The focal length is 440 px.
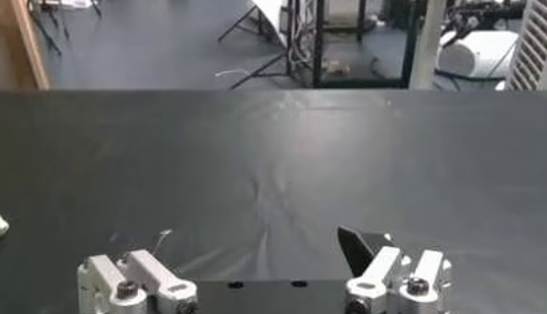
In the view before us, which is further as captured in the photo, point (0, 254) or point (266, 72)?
point (266, 72)

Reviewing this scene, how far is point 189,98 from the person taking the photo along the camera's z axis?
25.06 inches

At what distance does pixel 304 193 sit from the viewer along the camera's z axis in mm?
451

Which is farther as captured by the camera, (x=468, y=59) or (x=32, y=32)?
(x=468, y=59)

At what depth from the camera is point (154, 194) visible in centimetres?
44.4

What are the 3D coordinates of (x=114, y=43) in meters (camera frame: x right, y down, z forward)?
(-1.285, -0.914, 3.399)

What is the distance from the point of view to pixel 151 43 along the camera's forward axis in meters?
3.399

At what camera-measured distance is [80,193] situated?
44.5cm

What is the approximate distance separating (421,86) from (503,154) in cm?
131.8

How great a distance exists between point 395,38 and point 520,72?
7.408 feet

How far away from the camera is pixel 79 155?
503 millimetres

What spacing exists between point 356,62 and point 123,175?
2.707 m

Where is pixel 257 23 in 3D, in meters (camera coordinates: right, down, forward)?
(-0.146, -1.164, 3.774)

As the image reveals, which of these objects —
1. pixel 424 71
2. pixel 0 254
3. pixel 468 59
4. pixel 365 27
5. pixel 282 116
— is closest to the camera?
pixel 0 254

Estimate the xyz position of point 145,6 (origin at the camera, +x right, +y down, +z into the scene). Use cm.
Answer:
(-135.1, -158.5, 443.6)

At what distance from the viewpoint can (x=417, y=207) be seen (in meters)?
0.435

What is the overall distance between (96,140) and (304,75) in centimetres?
220.4

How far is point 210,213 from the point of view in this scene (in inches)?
16.62

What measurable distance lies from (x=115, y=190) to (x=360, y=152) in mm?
275

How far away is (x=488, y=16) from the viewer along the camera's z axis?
1.414 metres

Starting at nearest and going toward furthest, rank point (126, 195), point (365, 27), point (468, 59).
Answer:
point (126, 195) → point (468, 59) → point (365, 27)

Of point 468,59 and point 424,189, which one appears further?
point 468,59

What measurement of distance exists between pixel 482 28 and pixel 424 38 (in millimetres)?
1355
